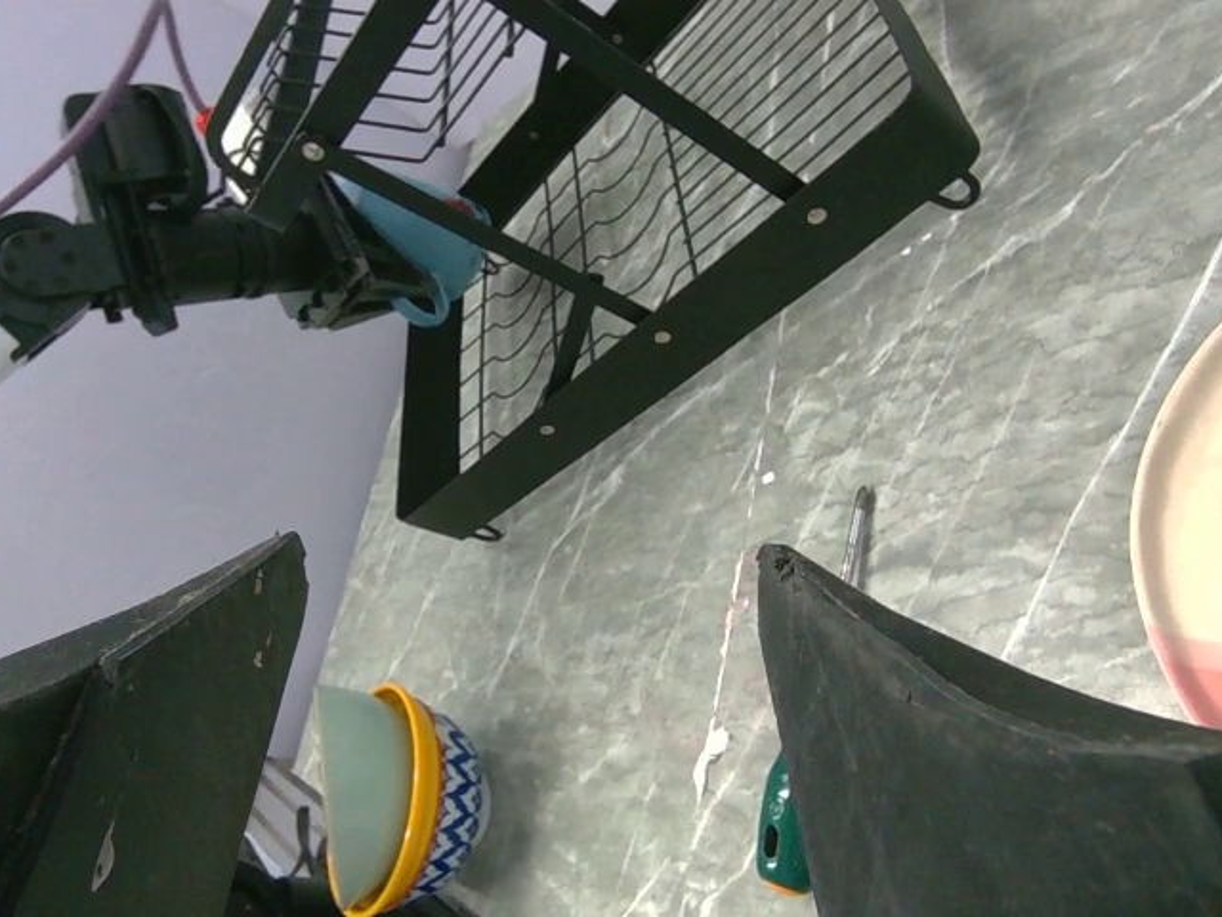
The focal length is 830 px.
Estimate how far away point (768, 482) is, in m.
0.401
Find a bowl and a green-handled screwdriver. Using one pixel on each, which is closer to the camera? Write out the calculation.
Bowl: at (365, 744), depth ≈ 43.9 cm
Green-handled screwdriver: at (781, 854), depth ≈ 30.0 cm
Comparison: 30.0 < 43.9
Answer: green-handled screwdriver
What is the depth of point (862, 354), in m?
0.381
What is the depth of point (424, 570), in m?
0.674
